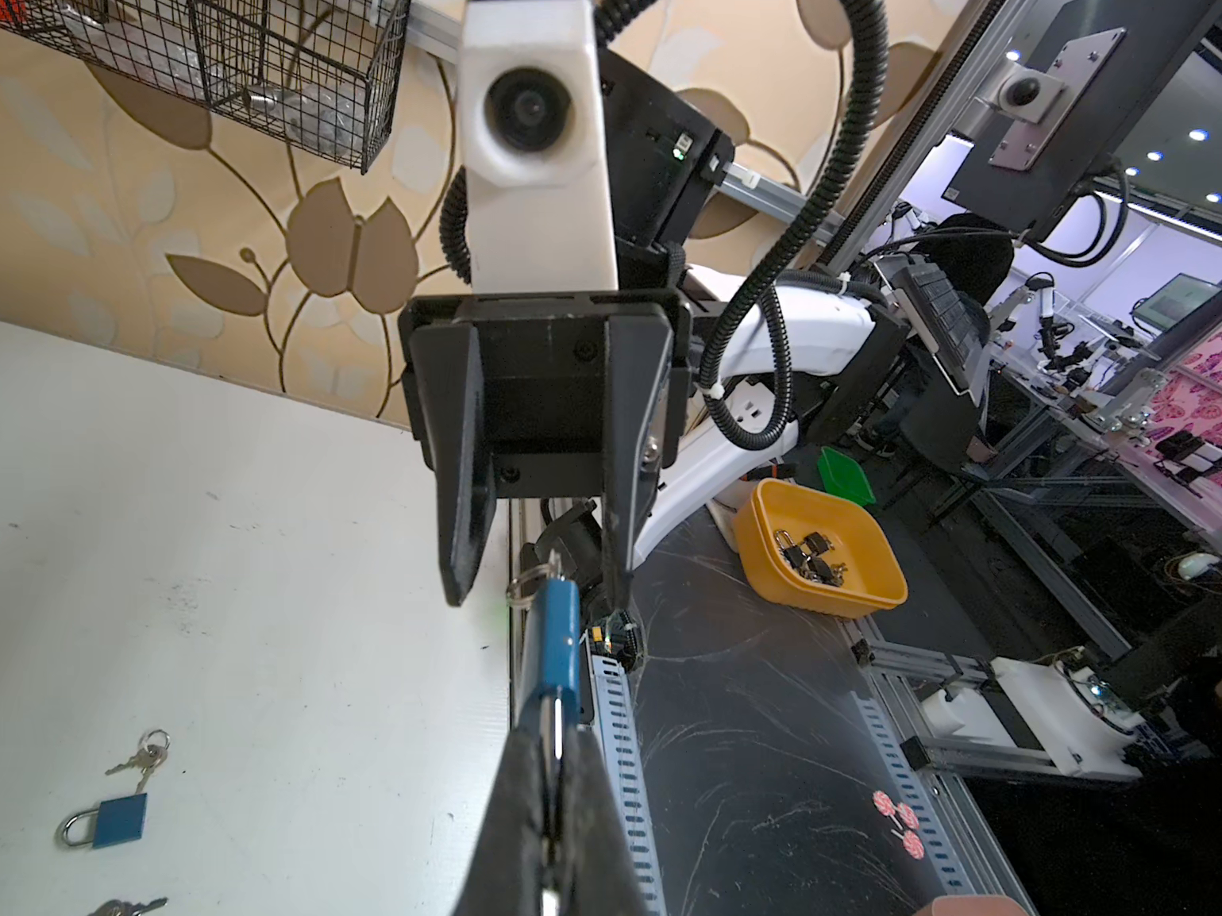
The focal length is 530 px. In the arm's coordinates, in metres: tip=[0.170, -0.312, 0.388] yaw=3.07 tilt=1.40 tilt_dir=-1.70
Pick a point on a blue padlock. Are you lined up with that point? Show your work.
Blue padlock: at (557, 636)
Where the gripper would land if lowered straight down: below the picture
Error right in the picture ~ -0.001 m
Error up in the picture ~ 0.019 m
Picture right, in the arm's axes = (cos(yaw), sin(yaw)) = (cos(3.07), sin(3.07)) = (-0.997, 0.072)
Picture up, in the arm's axes = (-sin(yaw), cos(yaw)) = (-0.072, -0.997)
Move = error right * picture right + error up * picture up = -0.001 * (-0.997, 0.072) + 0.019 * (-0.072, -0.997) = (0.000, -0.019) m
New position = tip + move = (0.170, -0.312) + (0.000, -0.019) = (0.170, -0.331) m
Distance to move = sqrt(0.000**2 + (-0.019)**2) = 0.019 m
Lined up (within 0.02 m)? 0.019 < 0.02, so yes
